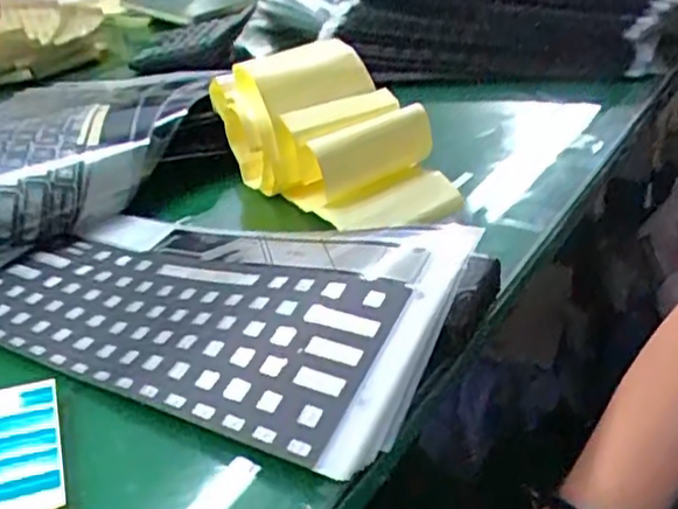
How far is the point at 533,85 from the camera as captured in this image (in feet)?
1.874

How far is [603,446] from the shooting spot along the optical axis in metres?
0.393

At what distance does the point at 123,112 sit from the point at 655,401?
44.0 centimetres

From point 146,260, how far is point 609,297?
1.886 ft

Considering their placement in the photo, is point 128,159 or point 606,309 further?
point 606,309

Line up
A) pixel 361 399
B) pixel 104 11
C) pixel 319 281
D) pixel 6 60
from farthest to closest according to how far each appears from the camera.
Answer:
pixel 104 11 > pixel 6 60 > pixel 319 281 > pixel 361 399

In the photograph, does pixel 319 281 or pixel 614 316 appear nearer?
pixel 319 281

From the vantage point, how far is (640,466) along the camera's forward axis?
1.240ft

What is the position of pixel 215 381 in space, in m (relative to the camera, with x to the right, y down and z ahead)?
(-0.061, 0.062, 0.357)

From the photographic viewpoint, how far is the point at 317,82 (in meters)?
0.495

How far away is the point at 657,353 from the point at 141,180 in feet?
1.199

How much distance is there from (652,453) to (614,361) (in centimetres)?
53.9

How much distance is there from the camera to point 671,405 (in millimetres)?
387

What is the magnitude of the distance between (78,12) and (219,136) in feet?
1.124

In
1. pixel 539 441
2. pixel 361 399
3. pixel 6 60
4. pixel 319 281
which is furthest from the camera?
pixel 539 441

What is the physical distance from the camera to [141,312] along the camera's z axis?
0.421 metres

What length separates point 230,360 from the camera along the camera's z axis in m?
0.366

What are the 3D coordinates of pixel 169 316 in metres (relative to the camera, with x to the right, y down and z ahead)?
(-0.095, 0.035, 0.408)

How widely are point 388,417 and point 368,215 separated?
0.539 ft

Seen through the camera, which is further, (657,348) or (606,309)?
(606,309)

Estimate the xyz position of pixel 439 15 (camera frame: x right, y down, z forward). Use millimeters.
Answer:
(68, -163, 496)

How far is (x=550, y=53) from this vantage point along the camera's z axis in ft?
1.768

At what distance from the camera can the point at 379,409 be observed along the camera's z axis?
32.6 centimetres
